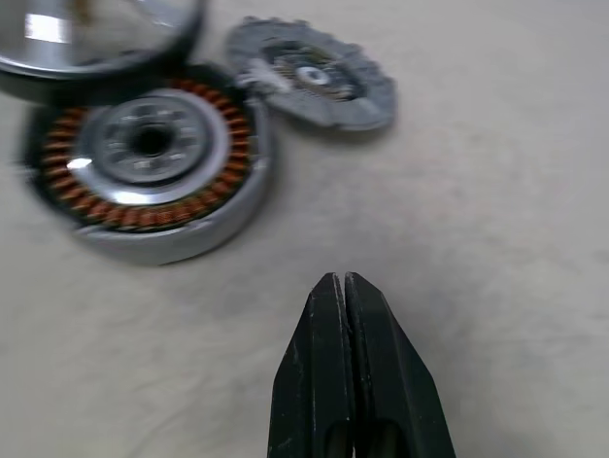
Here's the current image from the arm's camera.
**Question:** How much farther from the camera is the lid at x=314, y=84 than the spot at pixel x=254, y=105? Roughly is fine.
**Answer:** 27 millimetres more distance.

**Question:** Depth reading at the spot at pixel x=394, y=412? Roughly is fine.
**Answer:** 60 millimetres.

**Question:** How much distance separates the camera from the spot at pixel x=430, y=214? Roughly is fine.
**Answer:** About 176 millimetres from the camera.

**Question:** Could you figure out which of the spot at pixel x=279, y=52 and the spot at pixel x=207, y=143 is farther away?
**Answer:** That would be the spot at pixel x=279, y=52.

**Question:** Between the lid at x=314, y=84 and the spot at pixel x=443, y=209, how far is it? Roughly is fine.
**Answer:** 86 millimetres

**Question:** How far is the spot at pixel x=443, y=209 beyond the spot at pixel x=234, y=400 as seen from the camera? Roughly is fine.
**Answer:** 52 millimetres more distance.

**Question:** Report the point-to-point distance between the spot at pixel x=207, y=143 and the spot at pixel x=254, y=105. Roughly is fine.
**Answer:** The distance is about 26 millimetres.

